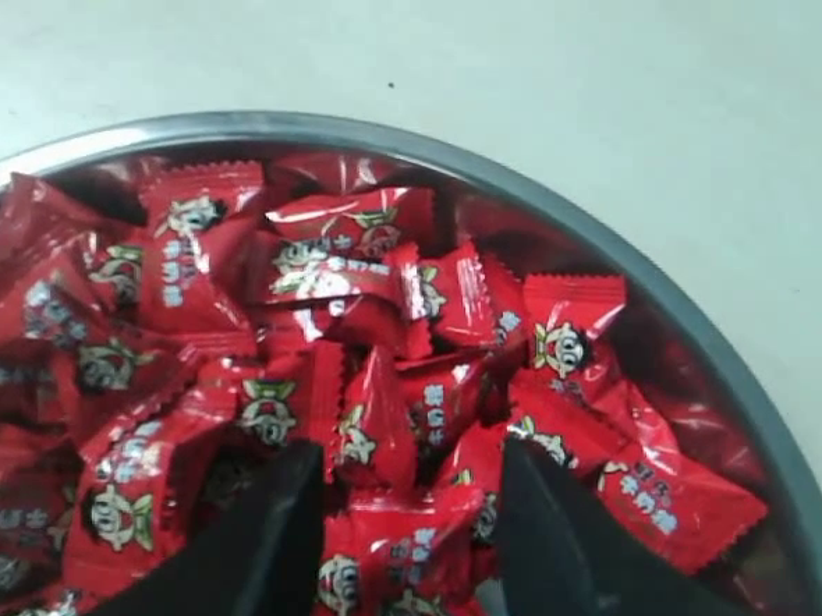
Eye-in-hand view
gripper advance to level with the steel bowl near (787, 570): 11 millimeters
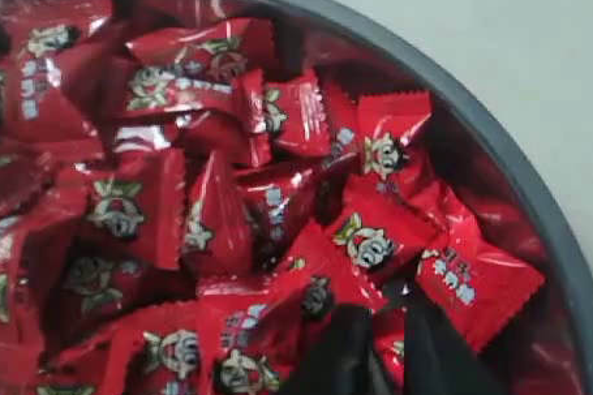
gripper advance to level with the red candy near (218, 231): 40 millimeters
